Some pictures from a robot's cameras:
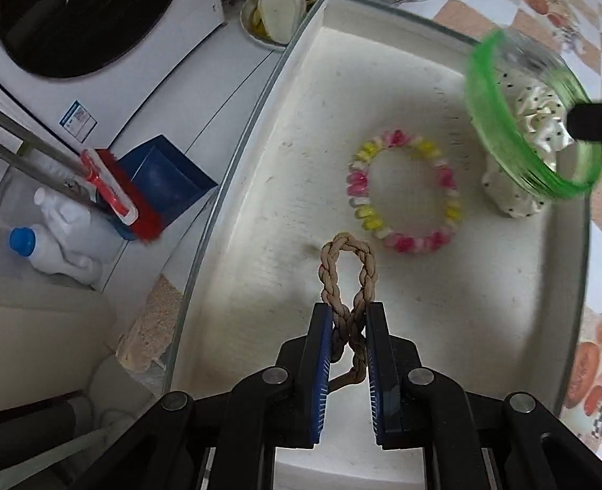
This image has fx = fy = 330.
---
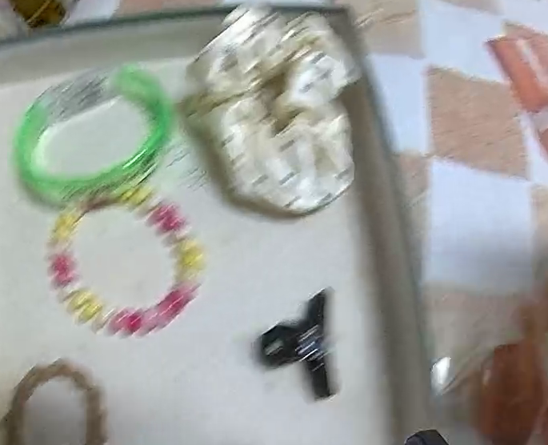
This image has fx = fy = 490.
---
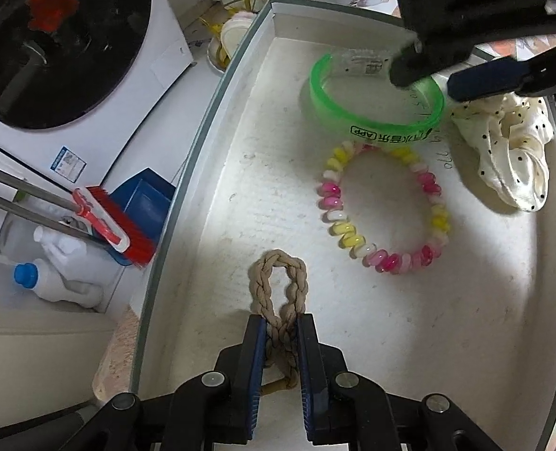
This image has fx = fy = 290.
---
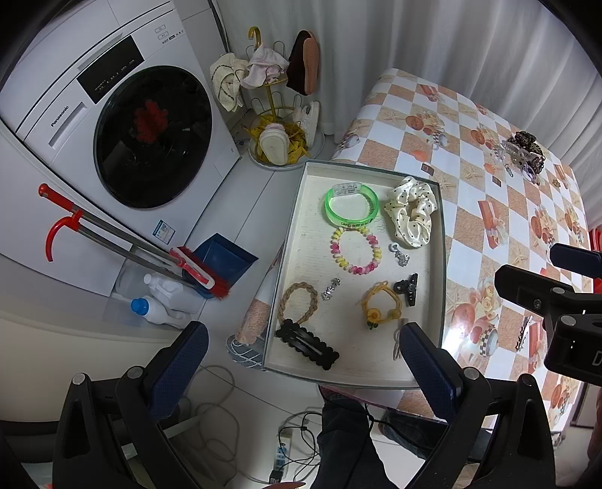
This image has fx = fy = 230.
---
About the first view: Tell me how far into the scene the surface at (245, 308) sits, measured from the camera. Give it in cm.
17.2 cm
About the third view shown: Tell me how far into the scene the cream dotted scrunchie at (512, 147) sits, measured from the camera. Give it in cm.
12.6 cm
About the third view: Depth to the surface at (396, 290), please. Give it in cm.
12.9 cm
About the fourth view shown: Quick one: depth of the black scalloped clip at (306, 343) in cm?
27.3 cm
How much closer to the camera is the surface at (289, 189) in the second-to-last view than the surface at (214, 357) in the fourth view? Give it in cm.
66.8 cm
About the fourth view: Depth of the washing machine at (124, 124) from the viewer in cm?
42.0 cm
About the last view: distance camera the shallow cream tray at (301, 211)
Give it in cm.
33.5 cm
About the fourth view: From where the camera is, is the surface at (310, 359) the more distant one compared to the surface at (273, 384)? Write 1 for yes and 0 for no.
0
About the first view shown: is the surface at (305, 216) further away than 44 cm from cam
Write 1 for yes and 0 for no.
0
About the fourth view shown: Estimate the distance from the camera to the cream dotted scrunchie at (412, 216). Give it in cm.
29.8 cm
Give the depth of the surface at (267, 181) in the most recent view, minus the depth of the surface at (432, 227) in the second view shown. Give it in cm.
81.7 cm
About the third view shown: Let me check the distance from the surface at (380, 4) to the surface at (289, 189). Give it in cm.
20.9 cm
